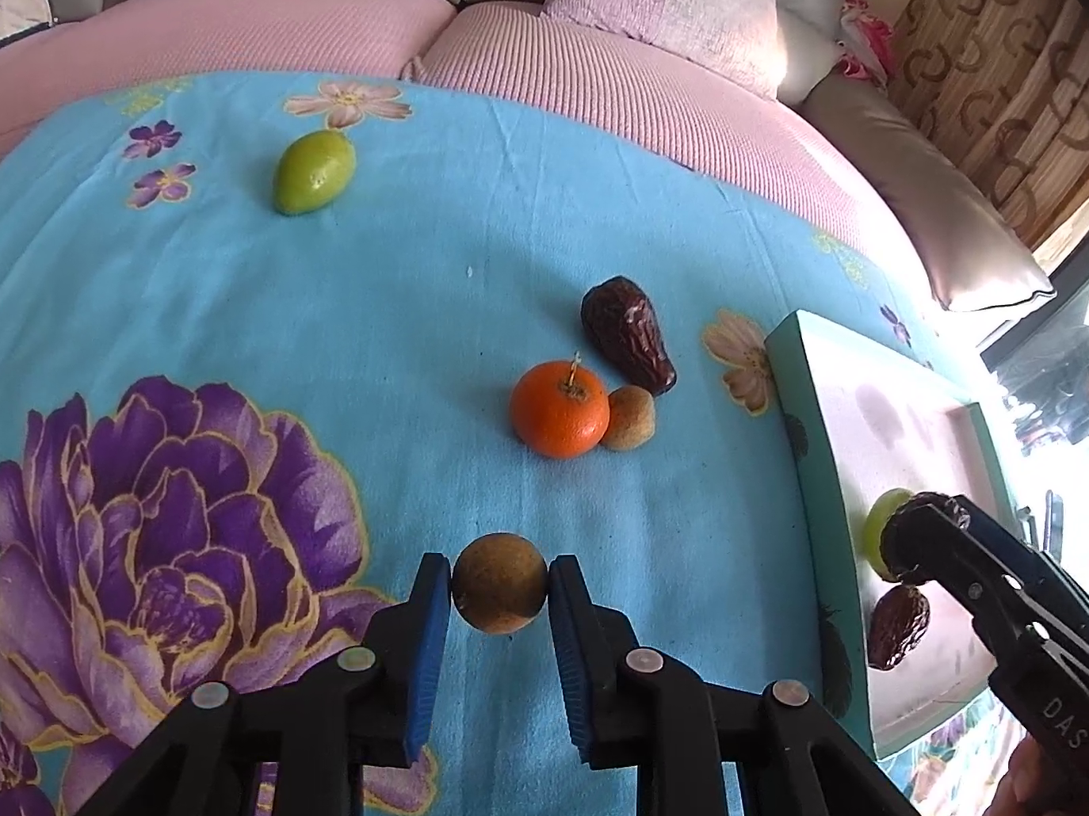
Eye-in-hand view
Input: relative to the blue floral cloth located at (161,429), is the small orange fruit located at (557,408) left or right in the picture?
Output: right
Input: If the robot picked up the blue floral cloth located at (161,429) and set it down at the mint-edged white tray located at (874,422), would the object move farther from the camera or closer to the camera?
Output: farther
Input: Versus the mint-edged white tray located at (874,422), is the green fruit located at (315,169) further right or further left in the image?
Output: left
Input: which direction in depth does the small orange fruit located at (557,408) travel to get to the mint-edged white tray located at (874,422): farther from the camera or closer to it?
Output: farther
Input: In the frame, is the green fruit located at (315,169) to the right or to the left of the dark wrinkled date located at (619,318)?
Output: left
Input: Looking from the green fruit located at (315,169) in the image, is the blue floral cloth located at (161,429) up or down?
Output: down
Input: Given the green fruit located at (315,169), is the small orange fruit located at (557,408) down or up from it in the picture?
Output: down
